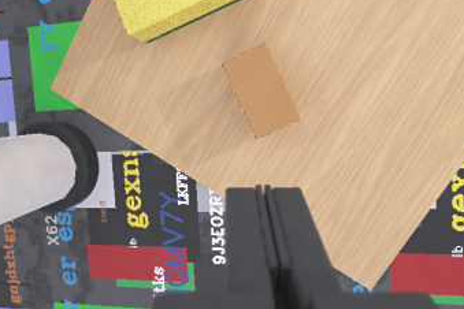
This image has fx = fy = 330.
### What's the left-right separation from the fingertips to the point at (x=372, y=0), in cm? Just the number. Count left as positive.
-11.1

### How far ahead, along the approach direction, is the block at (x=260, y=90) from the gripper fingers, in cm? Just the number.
17.7

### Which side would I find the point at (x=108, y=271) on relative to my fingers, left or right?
left

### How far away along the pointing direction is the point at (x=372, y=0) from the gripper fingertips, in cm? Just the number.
21.3

